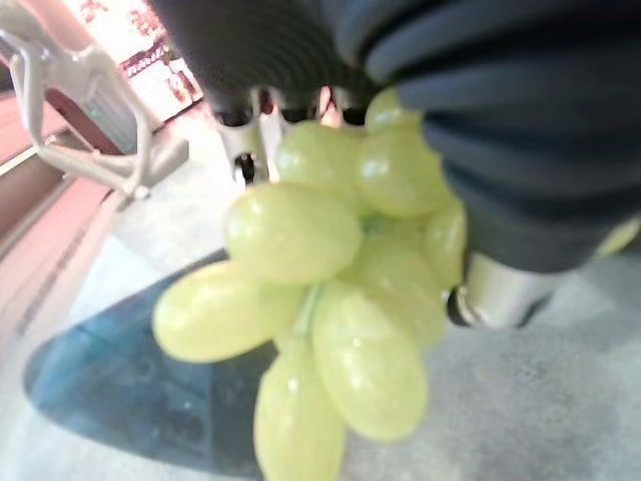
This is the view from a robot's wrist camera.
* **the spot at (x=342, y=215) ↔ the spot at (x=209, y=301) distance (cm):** 3.8
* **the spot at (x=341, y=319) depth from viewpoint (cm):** 7.1
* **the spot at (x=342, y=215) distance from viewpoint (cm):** 7.4
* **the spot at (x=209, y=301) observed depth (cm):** 7.5
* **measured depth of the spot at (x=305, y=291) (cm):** 8.1
